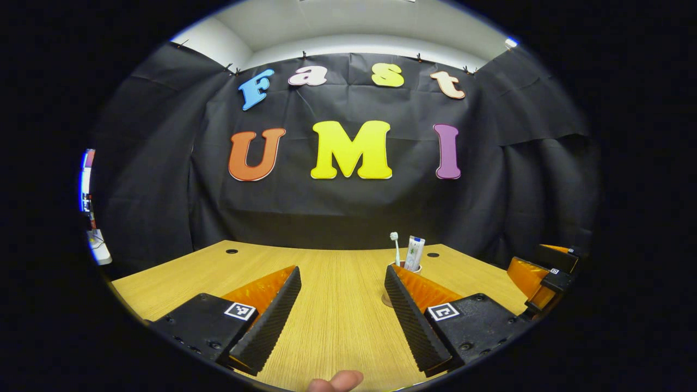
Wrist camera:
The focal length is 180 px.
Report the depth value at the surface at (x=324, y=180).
Looks like 0.538 metres.
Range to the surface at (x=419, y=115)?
Maybe 0.547 metres.
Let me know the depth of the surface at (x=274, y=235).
Depth: 0.542 metres.
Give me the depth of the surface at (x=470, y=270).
It's roughly 0.351 metres from the lens.
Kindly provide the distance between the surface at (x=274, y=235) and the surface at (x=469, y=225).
It comes to 0.751 metres.
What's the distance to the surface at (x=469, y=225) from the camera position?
Estimated at 0.583 metres.
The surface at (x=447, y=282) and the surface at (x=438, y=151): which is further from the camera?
Probably the surface at (x=438, y=151).
